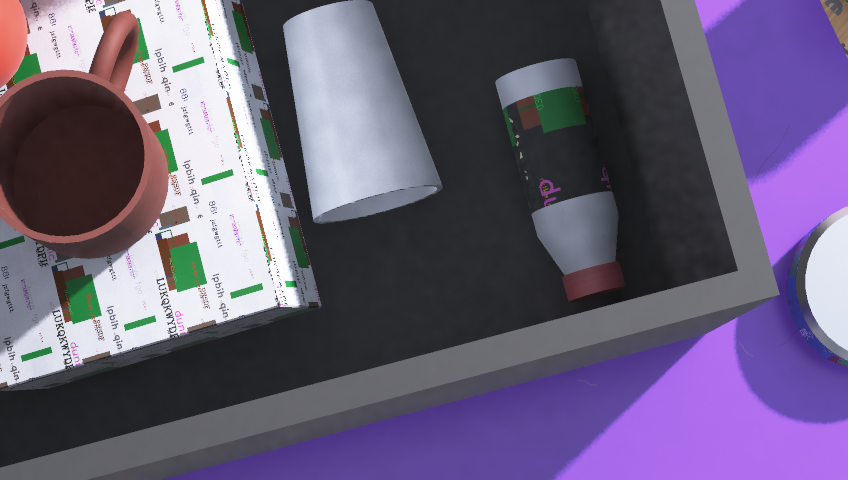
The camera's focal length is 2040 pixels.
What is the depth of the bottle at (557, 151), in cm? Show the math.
Actual size ~ 12.1 cm
Edges: (533, 64), (597, 295)
Size in pixels = sqrt((597 - 533)**2 + (295 - 64)**2) = 240 px
Distance = focal length * actual size / size in pixels = 2040 * 12.1 / 240 = 102.8 cm
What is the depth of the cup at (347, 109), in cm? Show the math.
Actual size ~ 5.6 cm
Edges: (298, 122), (407, 95)
Size in pixels = sqrt((407 - 298)**2 + (122 - 95)**2) = 112 px
Distance = focal length * actual size / size in pixels = 2040 * 5.6 / 112 = 102.0 cm
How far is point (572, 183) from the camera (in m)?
1.02
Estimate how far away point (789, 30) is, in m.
1.08
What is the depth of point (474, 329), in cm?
105.5
